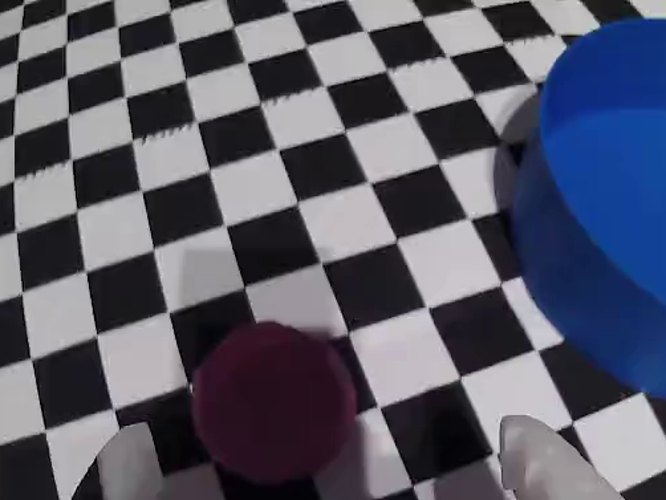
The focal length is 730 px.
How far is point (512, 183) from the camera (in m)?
0.20
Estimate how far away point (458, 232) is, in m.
0.19
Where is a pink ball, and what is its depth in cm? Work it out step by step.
Position in the image: (275, 398)
Endpoints: (200, 367), (345, 440)
Apparent size = √((345 - 200)² + (440 - 367)²) = 162 px
Physical size ≈ 3.2 cm
Distance from the camera = focal length × physical size / apparent size = 730 × 3.2 / 162 = 14.4 cm
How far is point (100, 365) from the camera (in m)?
0.16
